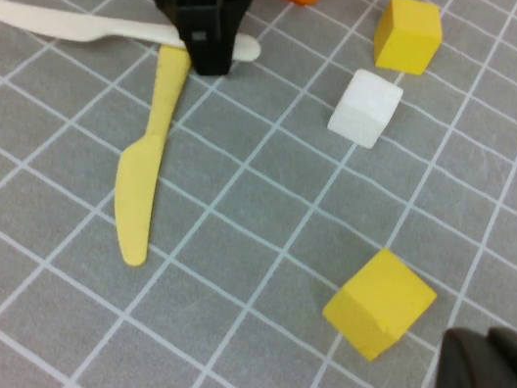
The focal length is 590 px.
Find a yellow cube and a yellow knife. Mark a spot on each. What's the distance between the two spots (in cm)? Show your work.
Yellow cube: pixel (378, 305), depth ≈ 28.0 cm
Yellow knife: pixel (141, 160), depth ≈ 33.6 cm
Difference in the image plane ≈ 14.2 cm
Depth difference = 33.6 - 28.0 = 5.6 cm
Straight-line distance = √(difference in the image plane² + depth difference²) = √(14.2² + 5.6²) = 15.3 cm
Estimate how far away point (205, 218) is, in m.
0.33
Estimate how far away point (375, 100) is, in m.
0.36
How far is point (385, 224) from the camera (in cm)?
35.0
